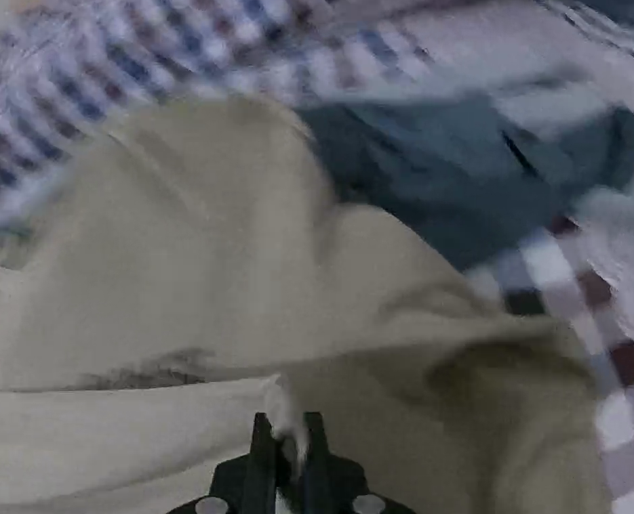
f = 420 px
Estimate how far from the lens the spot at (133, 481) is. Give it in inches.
6.6 inches

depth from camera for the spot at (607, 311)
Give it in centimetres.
18.5 centimetres

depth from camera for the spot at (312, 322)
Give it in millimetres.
186 millimetres

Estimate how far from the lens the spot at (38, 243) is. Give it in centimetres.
28.9 centimetres

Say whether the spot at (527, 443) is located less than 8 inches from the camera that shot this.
Yes

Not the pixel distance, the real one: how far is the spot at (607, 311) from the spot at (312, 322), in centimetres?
16.0 centimetres

